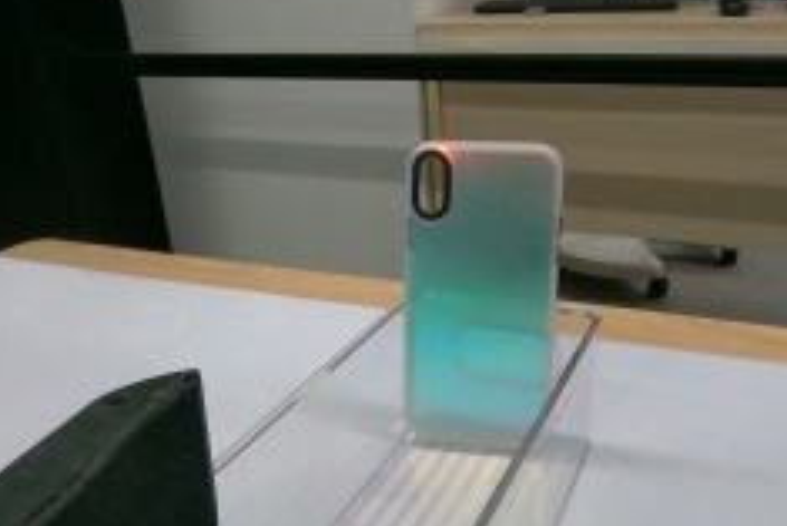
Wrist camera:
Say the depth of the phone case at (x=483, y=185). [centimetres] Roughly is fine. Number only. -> 33
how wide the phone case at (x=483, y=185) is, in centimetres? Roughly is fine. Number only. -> 7
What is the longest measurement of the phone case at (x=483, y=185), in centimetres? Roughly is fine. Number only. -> 14
